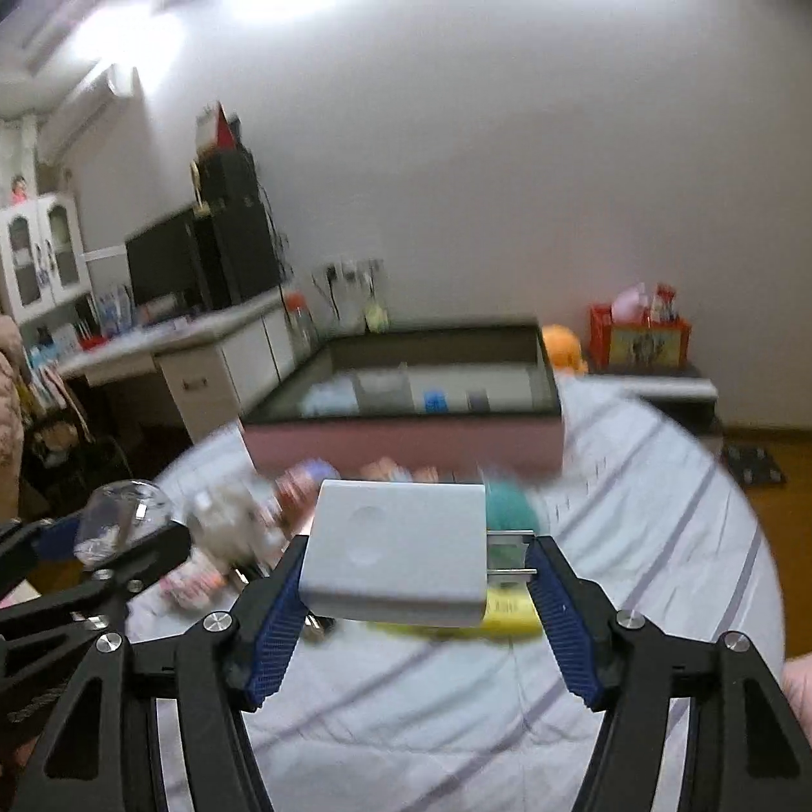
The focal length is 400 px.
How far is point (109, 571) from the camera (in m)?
0.104
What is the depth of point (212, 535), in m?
0.243
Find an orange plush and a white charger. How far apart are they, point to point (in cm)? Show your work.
Orange plush: pixel (559, 339), depth ≈ 109.8 cm
White charger: pixel (390, 552), depth ≈ 10.2 cm
Gap in the image plane ≈ 53.5 cm
Depth gap = 109.8 - 10.2 = 99.6 cm
Distance = √(gap in the image plane² + depth gap²) = √(53.5² + 99.6²) = 113.1 cm
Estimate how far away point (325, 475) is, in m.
0.273
